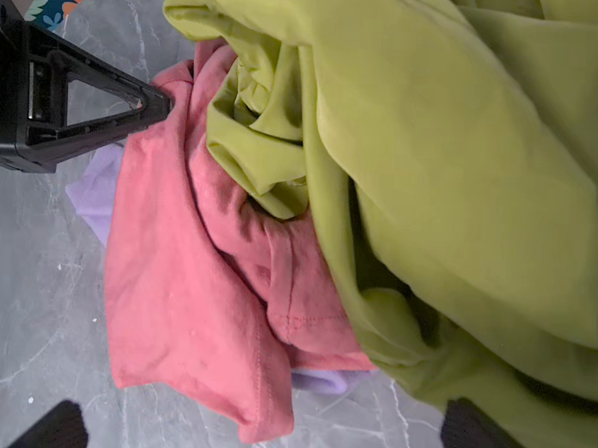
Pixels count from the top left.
Input: After turning this image 90 degrees to the right, is the large olive-green cloth at 493,89 in the top or bottom half?
Output: bottom
Input: Once the photo is flipped left to right, which side of the frame holds the large olive-green cloth at 493,89, left or right?
Output: left
